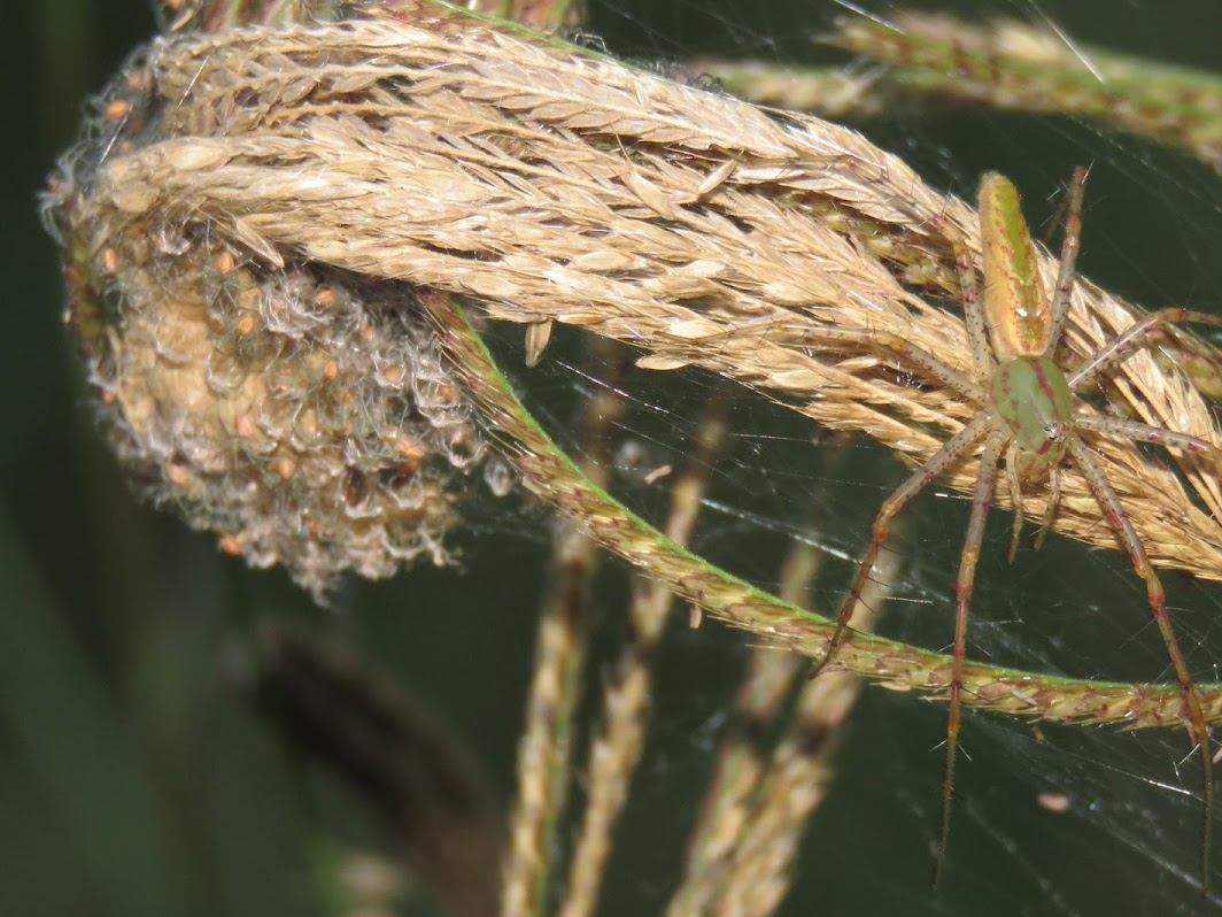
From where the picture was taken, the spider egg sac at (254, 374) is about 7.8 centimetres away.
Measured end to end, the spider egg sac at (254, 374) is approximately 2.6 centimetres.
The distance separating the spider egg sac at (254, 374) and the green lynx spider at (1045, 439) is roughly 3.8 centimetres.
